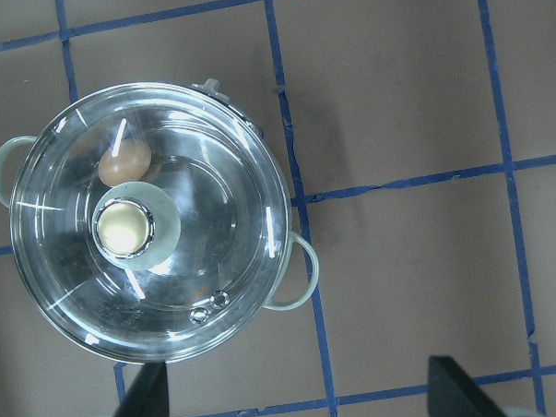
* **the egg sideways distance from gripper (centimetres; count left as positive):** +15
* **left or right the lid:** left
